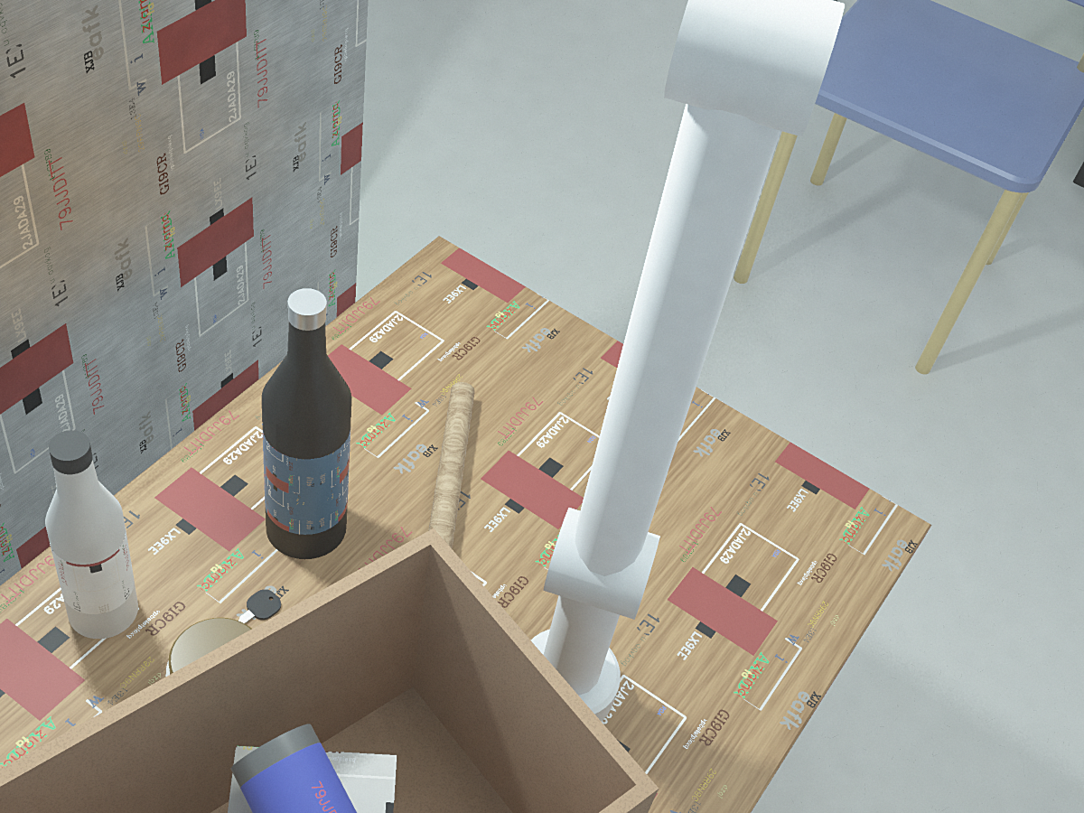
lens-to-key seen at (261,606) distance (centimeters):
120.4
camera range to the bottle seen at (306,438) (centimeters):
111.5
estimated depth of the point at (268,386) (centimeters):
111.7
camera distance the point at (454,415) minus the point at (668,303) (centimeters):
56.2
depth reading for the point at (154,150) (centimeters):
126.1
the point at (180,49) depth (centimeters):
121.7
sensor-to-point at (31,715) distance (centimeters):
111.0
